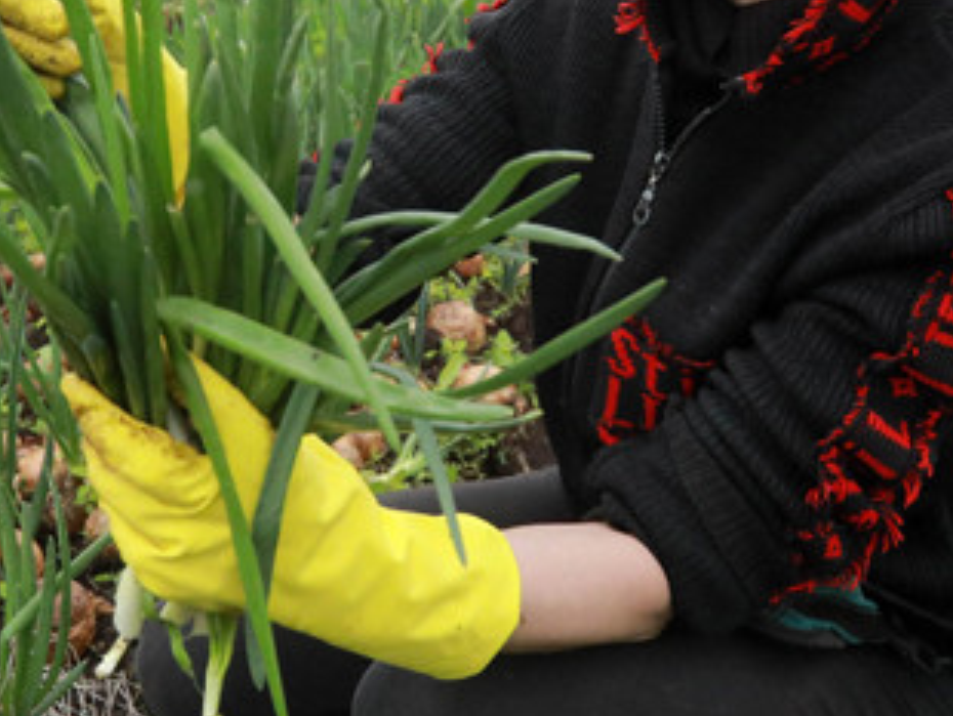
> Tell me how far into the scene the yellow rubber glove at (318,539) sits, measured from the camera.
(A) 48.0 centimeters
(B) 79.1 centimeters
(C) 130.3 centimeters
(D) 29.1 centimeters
(B) 79.1 centimeters
